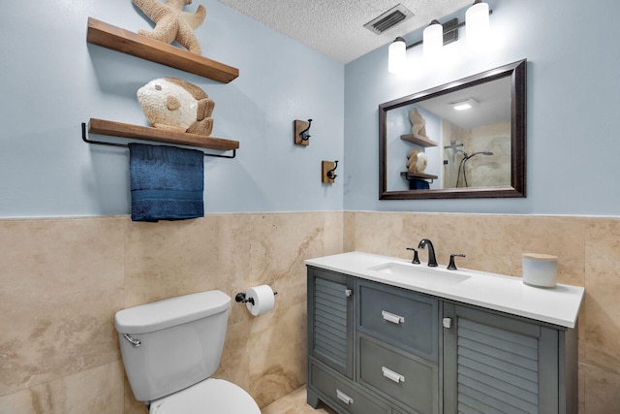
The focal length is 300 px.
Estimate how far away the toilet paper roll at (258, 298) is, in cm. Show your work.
Edge pixels: (257, 285), (257, 316)
True size ≈ 17.1 cm
Size in pixels = 316 - 285 = 31 px
Depth = focal length * true size / size in pixels = 300 * 17.1 / 31 = 165.5 cm
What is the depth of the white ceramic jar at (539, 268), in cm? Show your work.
Edge pixels: (521, 270), (558, 270)
True size ≈ 15.6 cm
Size in pixels = 558 - 521 = 37 px
Depth = focal length * true size / size in pixels = 300 * 15.6 / 37 = 126.5 cm
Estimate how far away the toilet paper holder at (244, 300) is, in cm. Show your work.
Edge pixels: (234, 297), (275, 295)
True size ≈ 23.2 cm
Size in pixels = sqrt((275 - 234)^2 + (297 - 295)^2) = 41 px
Depth = focal length * true size / size in pixels = 300 * 23.2 / 41 = 169.8 cm
